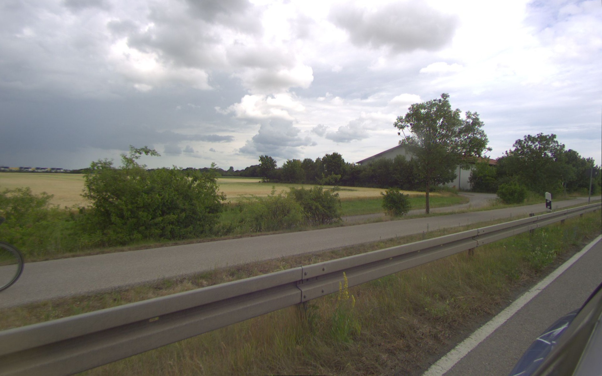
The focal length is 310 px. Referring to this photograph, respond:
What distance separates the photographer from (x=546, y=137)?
134 ft

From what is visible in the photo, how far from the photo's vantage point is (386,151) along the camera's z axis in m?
76.8

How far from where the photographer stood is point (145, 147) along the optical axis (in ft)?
26.8

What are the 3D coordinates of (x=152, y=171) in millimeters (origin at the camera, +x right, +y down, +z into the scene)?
(-4357, -362, 9394)

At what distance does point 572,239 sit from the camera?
26.3ft

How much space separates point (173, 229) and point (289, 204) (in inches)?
181

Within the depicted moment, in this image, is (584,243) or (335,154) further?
(335,154)

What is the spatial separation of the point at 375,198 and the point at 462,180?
39388 mm

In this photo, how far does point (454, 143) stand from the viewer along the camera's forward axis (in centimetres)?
1990

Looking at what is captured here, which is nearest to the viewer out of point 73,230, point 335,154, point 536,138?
point 73,230

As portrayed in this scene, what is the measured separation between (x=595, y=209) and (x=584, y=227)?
339 inches

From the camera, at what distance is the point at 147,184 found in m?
8.75

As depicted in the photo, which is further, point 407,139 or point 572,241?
point 407,139

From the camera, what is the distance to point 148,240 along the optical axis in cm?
789

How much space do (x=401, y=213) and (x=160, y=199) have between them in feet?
41.6

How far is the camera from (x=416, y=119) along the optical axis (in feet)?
59.5

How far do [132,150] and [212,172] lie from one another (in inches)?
101

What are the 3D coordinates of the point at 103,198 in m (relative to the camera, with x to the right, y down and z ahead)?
(-5.28, 0.37, 8.50)

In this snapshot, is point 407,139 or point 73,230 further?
point 407,139

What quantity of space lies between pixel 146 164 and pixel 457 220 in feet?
41.9

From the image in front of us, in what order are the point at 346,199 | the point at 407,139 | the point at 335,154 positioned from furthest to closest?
the point at 335,154
the point at 346,199
the point at 407,139

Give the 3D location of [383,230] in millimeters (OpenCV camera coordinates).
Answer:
(2900, 1487, 10469)

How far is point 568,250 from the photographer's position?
7.08m
